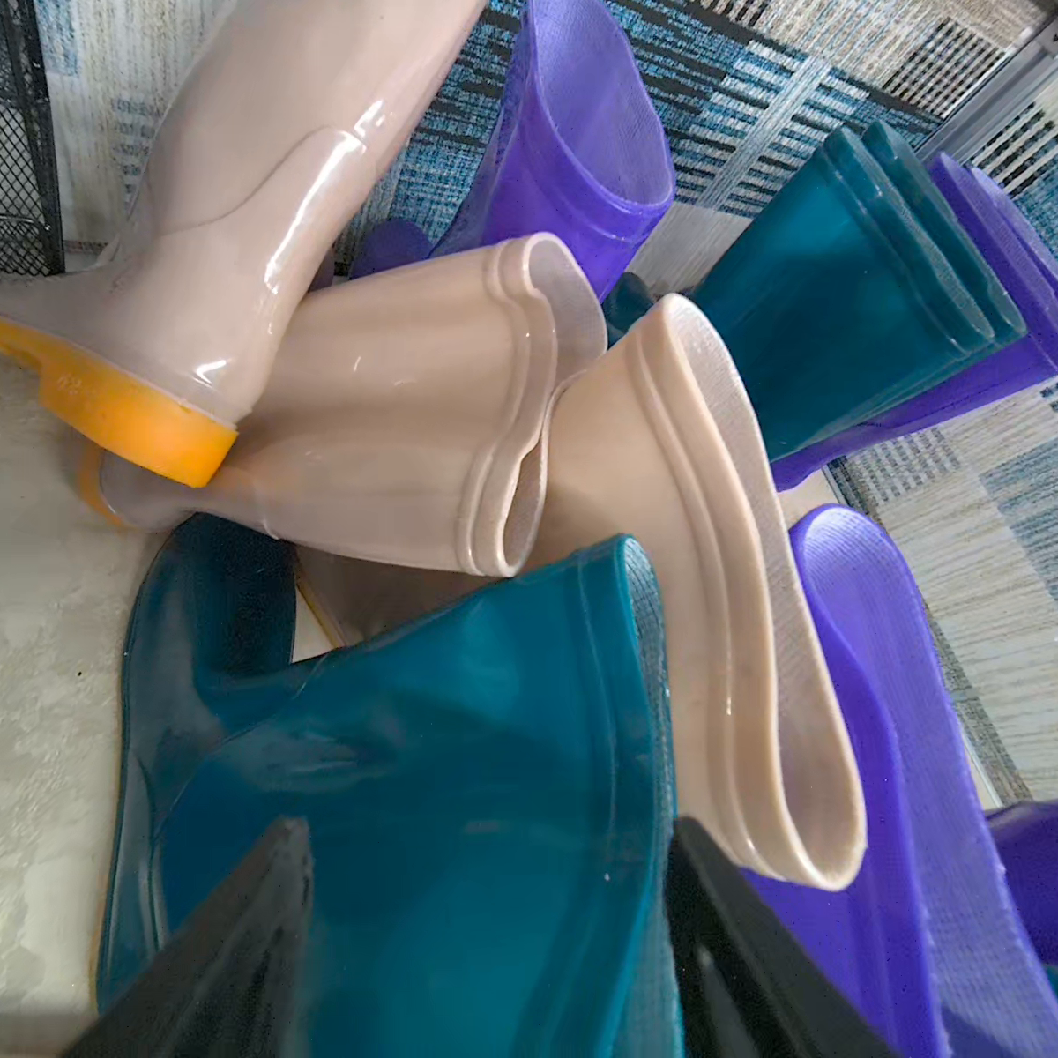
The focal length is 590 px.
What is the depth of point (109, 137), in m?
0.39
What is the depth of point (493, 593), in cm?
19.9
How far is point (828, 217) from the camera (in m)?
0.38
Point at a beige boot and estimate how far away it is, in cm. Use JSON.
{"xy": [387, 457], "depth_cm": 23.2}
